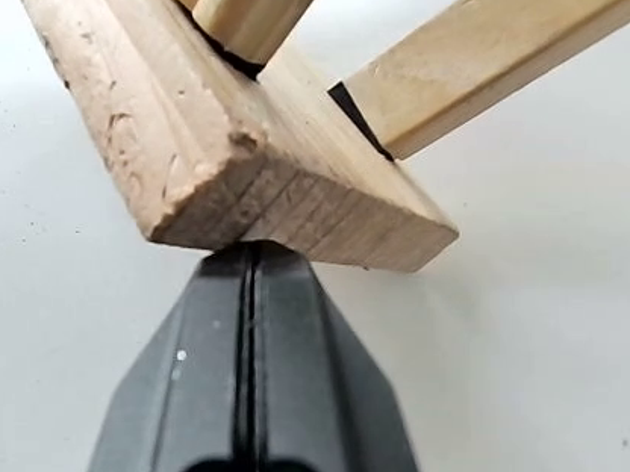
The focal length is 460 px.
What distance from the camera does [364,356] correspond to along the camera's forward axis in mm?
69

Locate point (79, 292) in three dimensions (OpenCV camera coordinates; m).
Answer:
(-0.099, 0.024, 0.186)

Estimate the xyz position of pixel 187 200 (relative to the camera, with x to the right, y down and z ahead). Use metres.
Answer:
(-0.020, -0.006, 0.070)

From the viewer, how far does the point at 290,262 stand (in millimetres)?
79

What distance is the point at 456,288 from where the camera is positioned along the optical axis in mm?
184

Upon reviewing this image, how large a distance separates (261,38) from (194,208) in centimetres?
3.9

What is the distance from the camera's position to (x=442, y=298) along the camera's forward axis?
0.18 meters

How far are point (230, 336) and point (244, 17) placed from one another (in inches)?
2.34

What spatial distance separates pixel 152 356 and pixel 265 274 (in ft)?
0.07

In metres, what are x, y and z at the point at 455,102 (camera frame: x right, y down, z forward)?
(0.041, -0.040, 0.140)

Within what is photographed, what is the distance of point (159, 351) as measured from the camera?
66 mm

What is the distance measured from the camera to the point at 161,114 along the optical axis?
0.07 meters

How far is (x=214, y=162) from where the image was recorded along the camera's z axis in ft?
0.22

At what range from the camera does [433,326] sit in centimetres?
17.7

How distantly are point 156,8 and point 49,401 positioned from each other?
15.4cm

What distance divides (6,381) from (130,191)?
0.479 feet

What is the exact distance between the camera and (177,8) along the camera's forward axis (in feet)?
0.29
